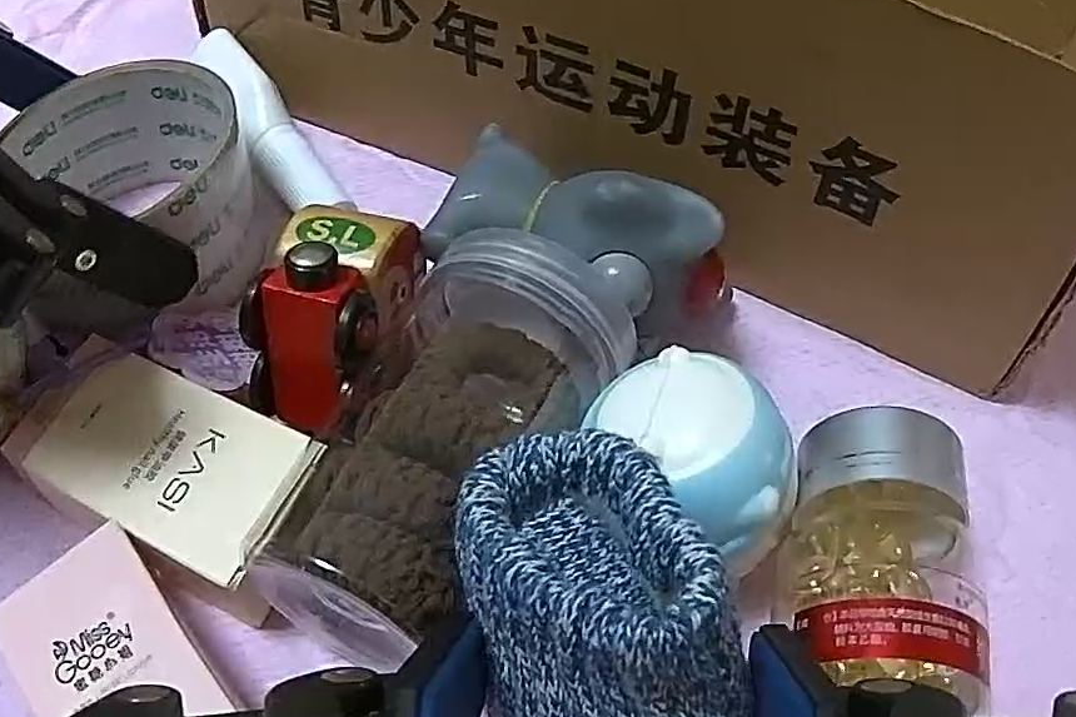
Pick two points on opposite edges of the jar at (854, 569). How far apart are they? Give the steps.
Actual span ≈ 4.0 cm
Opposite edges: (778, 580), (968, 554)
Span in pixels = √((968 - 778)² + (580 - 554)²) = 192 px
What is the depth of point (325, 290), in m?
0.196
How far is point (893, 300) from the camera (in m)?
0.242
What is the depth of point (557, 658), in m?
0.121
